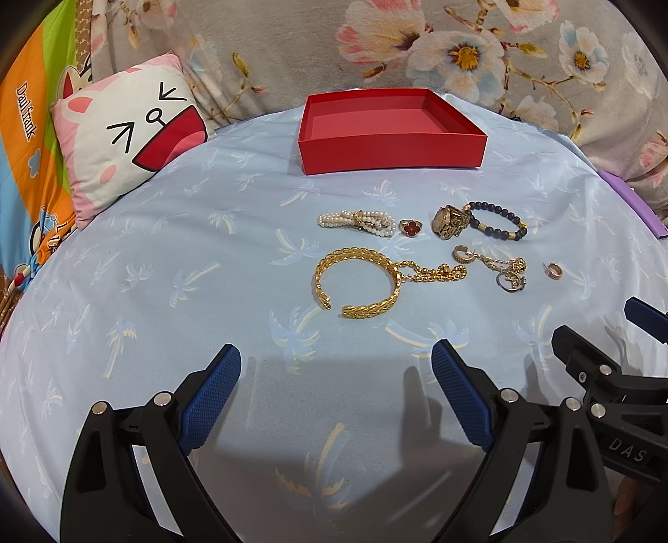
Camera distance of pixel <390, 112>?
0.423 meters.
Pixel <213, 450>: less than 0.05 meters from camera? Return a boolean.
False
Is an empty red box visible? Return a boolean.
True
